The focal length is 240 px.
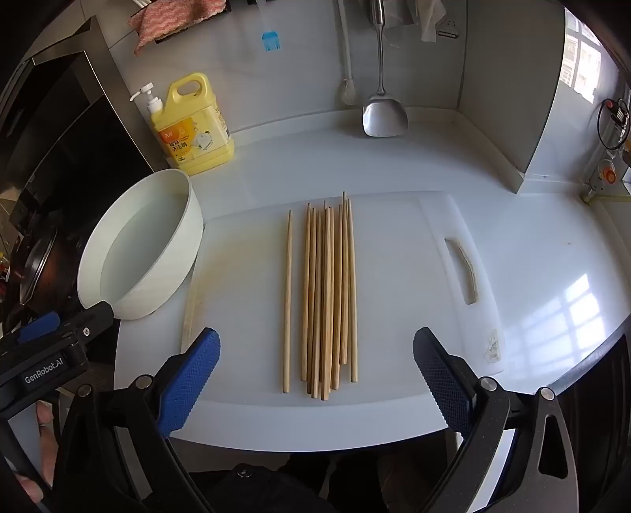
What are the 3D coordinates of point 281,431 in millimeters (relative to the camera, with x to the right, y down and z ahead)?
(-36, 165, 207)

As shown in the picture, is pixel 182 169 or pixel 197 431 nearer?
pixel 197 431

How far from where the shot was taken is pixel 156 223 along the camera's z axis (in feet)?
1.216

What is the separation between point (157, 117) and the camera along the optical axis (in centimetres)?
32.0

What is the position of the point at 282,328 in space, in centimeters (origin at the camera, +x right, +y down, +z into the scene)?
(-3.7, 6.5, 25.9)

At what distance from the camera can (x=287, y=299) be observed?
273 millimetres

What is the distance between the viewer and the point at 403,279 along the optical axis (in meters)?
0.267

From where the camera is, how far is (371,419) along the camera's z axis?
0.658 ft

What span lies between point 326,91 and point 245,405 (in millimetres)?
561

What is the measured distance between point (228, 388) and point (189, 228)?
0.214 meters

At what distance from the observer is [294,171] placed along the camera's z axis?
15.97 inches

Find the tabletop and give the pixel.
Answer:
[532,245]

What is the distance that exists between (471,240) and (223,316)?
336 mm

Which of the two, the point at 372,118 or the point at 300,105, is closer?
the point at 372,118

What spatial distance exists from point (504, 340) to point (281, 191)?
0.385 m

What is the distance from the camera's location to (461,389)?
0.207 ft

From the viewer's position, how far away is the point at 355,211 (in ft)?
1.071

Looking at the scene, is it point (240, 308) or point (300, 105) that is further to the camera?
point (300, 105)
